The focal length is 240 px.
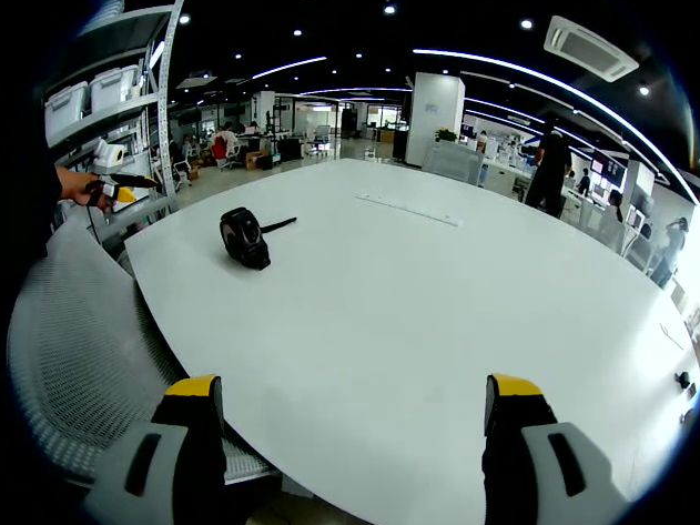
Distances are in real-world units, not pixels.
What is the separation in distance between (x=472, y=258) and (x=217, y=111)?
7246 mm

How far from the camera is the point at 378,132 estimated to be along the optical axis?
5364mm

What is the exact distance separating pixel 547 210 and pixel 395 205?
2.635 meters

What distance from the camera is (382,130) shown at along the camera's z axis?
5328 millimetres

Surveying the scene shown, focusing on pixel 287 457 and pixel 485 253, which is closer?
pixel 287 457

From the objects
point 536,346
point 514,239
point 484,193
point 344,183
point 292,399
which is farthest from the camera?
point 484,193

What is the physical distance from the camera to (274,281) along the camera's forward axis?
0.331 m

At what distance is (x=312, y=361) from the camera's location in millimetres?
225

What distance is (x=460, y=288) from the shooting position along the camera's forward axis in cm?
33.4

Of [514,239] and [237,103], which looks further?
[237,103]

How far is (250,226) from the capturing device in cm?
33.3

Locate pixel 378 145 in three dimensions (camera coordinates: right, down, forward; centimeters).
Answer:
(72.3, -299.8, 547.7)

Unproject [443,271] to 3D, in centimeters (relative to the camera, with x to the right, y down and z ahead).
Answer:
(15.5, 1.4, 37.0)

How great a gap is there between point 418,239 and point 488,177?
109.41 inches

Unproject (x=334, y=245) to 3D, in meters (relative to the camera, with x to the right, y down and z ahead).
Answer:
(-0.028, -0.030, 0.421)

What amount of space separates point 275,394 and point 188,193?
13.614 feet

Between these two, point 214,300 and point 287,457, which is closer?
point 287,457

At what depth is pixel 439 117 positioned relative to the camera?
14.338 ft

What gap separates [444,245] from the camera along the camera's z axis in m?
0.444

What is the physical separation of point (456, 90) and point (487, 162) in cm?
311.7

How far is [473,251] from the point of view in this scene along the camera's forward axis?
0.434 meters

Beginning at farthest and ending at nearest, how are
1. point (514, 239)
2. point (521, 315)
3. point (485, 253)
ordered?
point (514, 239) > point (485, 253) > point (521, 315)

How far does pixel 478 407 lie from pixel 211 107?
24.923 ft
